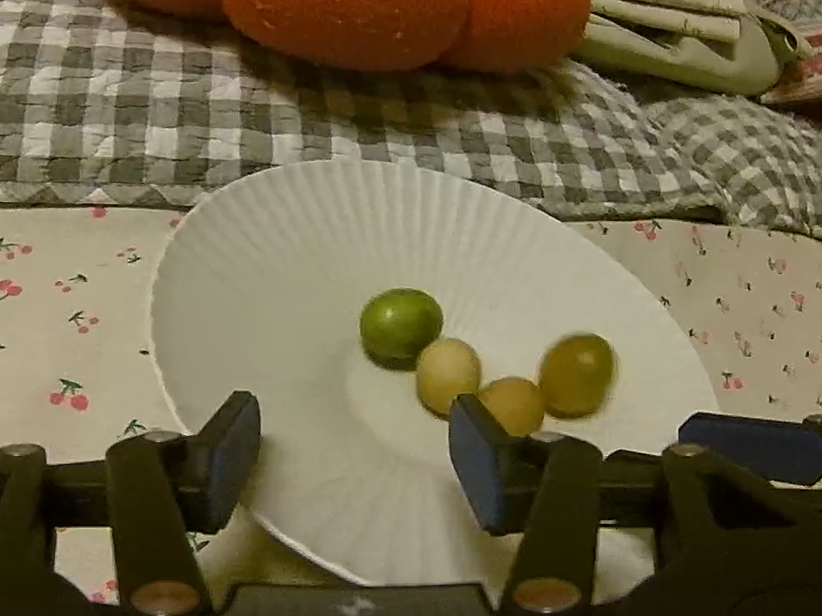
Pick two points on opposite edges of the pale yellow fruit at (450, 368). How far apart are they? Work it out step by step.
Actual span ≈ 2.6 cm
Edges: (418, 396), (473, 350)
Span in the image = sqrt((473 - 418)^2 + (396 - 350)^2) = 72 px
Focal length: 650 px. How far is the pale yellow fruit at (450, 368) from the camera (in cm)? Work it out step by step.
Distance from the camera = focal length * actual span / span in the image = 650 * 2.6 / 72 = 23.5 cm
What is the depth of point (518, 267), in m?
0.286
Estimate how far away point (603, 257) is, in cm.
28.4
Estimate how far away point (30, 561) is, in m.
0.061
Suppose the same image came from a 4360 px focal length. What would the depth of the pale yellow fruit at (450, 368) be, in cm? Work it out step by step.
Distance from the camera = focal length * actual span / span in the image = 4360 * 2.6 / 72 = 157.4 cm
